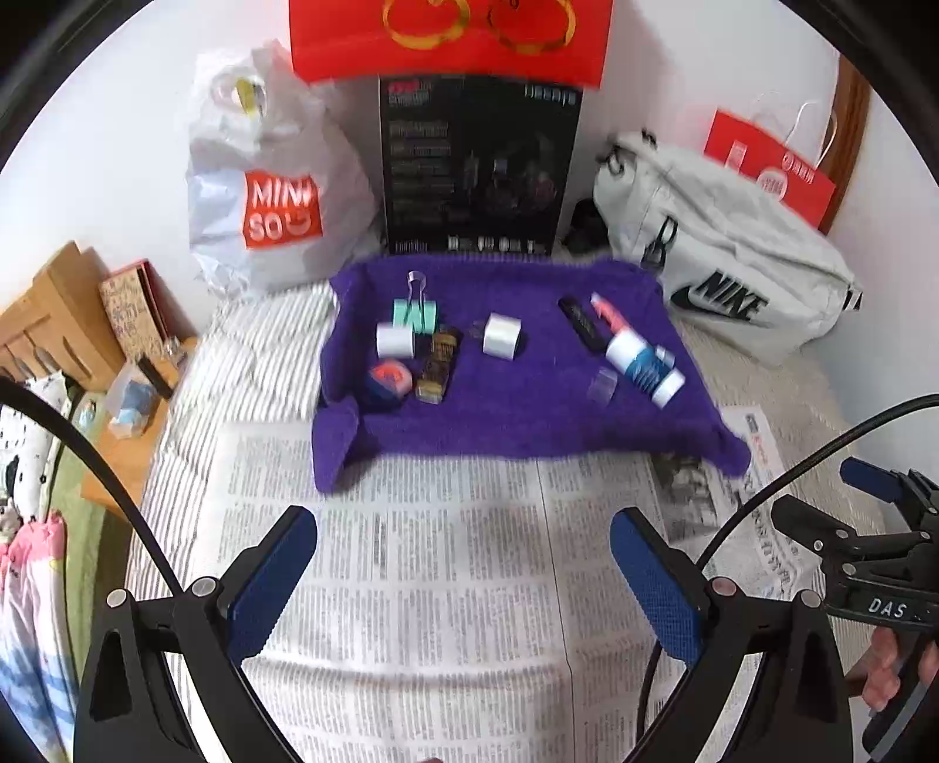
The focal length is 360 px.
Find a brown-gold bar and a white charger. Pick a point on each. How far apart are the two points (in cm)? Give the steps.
Brown-gold bar: at (439, 364), depth ≈ 30.2 cm
White charger: at (502, 333), depth ≈ 30.8 cm
Offset across the image ≈ 6.2 cm
Depth offset = 30.8 - 30.2 = 0.6 cm
Distance = sqrt(offset across the image^2 + depth offset^2) = sqrt(6.2^2 + 0.6^2) = 6.2 cm
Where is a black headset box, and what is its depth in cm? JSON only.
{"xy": [479, 171], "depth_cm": 33.5}
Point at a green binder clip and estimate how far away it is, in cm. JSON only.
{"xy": [415, 313], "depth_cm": 33.3}
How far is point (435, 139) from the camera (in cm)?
30.1
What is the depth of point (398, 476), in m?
0.26
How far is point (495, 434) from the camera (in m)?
0.25
